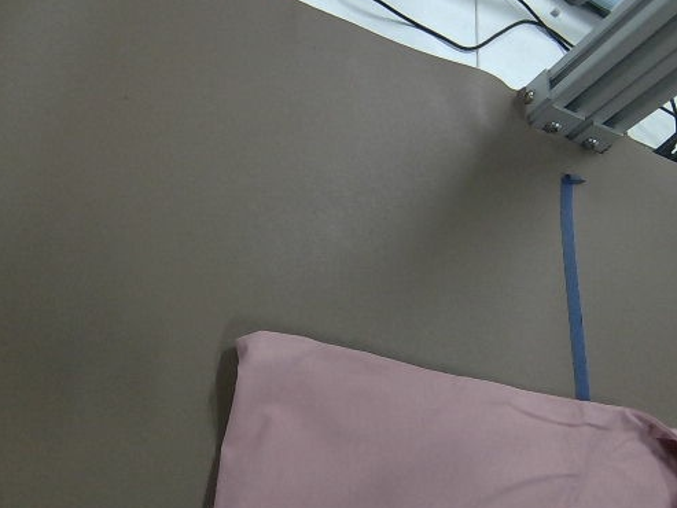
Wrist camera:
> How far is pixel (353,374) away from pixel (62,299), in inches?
Somewhere around 5.3 in.
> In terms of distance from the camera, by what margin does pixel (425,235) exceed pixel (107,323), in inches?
I'd say 3.8 in.
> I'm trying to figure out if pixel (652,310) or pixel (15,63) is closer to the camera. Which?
Pixel (15,63) is nearer.
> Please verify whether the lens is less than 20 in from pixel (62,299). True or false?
True
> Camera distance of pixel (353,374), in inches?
Roughly 11.9 in.
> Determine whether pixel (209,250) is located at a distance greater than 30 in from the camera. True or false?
False
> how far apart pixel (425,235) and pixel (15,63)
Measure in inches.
Around 8.9 in, point to point.
